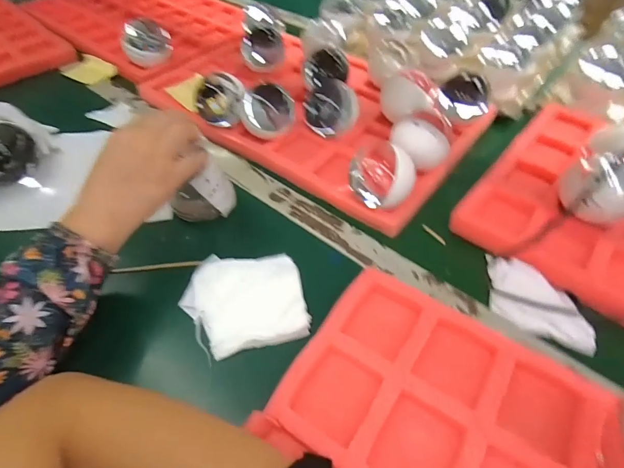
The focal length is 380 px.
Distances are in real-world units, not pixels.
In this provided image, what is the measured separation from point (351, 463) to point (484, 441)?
0.10 m

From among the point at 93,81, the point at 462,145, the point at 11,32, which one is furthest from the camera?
the point at 11,32

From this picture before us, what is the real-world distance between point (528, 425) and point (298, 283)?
0.739ft

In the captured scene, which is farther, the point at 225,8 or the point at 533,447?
the point at 225,8

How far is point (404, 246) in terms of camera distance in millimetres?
472

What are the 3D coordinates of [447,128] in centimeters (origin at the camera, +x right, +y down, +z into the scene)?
(17.5, -13.7, 50.4)

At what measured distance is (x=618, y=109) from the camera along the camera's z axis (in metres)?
0.64

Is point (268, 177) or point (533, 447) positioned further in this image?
point (268, 177)

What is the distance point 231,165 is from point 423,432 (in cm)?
38.9

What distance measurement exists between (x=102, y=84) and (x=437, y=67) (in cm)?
59.1

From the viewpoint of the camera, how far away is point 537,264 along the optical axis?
42.4 centimetres

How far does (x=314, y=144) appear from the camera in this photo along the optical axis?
1.772ft

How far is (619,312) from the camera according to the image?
382 millimetres

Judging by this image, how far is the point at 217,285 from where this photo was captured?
38.6 cm

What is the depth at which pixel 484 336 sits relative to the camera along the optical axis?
0.35m

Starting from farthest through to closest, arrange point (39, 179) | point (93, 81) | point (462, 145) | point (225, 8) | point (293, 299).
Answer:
point (225, 8)
point (93, 81)
point (462, 145)
point (39, 179)
point (293, 299)

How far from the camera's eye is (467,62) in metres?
0.68

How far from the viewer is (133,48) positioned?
0.66m

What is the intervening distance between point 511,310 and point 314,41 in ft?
1.79

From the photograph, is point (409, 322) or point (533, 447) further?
point (409, 322)

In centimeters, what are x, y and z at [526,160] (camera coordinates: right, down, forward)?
(29.0, -10.0, 52.9)

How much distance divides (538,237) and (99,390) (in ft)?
1.47

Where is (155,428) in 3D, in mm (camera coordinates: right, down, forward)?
(-112, 139, 269)
